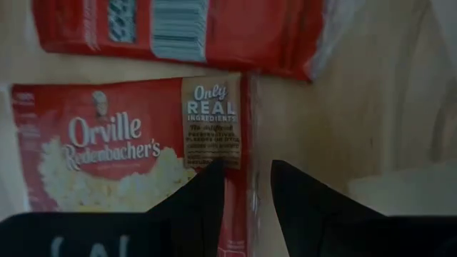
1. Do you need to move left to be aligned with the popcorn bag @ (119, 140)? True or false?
True.
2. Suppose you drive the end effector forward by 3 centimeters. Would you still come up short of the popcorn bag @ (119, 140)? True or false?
False.
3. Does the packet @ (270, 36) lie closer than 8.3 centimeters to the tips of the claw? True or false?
True.
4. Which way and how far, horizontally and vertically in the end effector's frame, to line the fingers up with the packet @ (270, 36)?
Right 0.6 centimeters, then up 5.9 centimeters.
